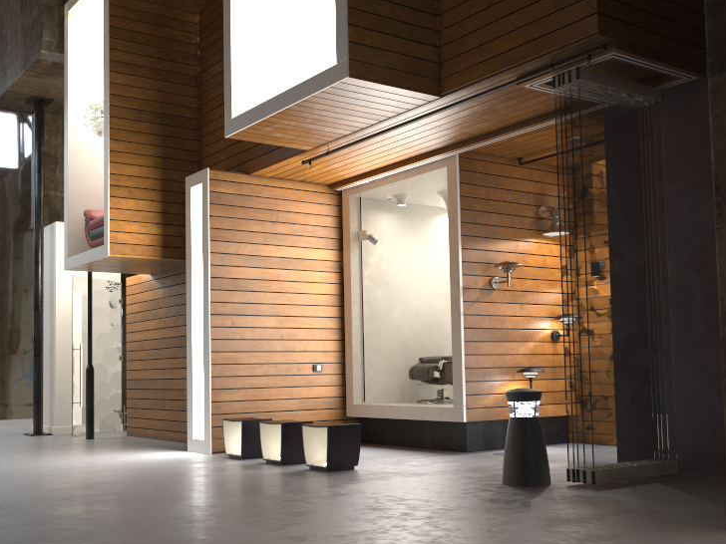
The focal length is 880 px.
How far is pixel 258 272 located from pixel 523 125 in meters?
3.43

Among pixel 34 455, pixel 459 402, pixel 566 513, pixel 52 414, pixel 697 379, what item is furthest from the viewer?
pixel 52 414

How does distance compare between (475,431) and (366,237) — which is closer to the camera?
(475,431)

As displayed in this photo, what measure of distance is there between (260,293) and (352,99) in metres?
3.22

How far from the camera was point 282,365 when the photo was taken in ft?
32.5

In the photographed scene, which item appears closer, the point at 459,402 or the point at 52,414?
the point at 459,402

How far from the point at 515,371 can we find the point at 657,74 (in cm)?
351

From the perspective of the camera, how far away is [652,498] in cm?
555

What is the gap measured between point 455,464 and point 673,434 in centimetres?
195

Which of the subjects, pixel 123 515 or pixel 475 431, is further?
pixel 475 431

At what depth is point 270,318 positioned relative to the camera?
988 cm

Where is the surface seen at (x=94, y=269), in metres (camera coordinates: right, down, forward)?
(-3.45, -0.03, 11.30)

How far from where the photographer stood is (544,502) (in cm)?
547

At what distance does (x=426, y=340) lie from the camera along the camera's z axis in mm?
10955

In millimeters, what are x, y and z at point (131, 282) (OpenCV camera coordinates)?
(-3306, 151, 12548)

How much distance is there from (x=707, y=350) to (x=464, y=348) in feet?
8.52

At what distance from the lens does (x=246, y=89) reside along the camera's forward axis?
27.5 ft

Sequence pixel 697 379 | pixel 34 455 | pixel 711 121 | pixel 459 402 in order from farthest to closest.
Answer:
pixel 34 455
pixel 459 402
pixel 697 379
pixel 711 121

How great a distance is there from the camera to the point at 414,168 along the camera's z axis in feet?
31.2

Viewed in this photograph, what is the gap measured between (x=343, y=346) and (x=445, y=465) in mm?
2990

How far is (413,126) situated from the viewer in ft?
26.6

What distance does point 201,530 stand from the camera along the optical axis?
4686 mm

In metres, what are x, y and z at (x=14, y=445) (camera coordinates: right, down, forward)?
(-4.39, 2.19, 10.96)
